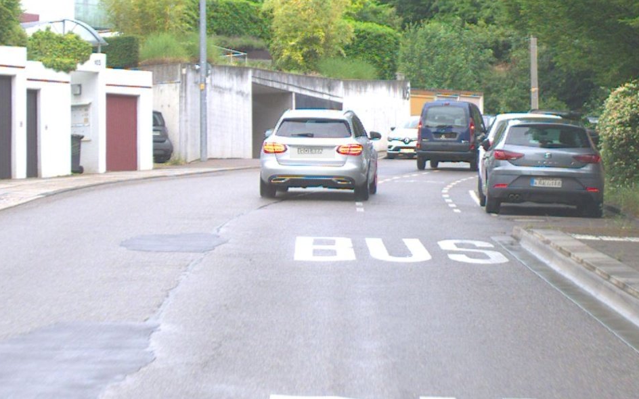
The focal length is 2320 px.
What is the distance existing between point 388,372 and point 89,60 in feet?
134

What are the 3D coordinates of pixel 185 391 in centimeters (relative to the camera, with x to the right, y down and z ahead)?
(-72, 102, 1248)

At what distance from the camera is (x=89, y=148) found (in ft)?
177

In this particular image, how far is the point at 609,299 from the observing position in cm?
1894

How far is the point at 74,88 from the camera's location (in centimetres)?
5359

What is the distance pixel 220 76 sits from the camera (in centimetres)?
6659

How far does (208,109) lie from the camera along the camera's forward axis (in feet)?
216

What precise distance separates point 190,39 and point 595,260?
46.7 metres

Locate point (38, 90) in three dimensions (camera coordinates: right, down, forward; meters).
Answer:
(-6.02, -2.32, 49.48)

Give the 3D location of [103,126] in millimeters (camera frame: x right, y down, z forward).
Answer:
(-5300, -1783, 57002)

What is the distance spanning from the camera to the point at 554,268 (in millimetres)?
22445

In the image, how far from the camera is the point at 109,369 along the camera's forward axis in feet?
44.5

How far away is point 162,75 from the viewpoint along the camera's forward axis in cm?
6189

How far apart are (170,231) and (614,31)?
404 inches

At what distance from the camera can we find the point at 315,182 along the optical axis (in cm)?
3745
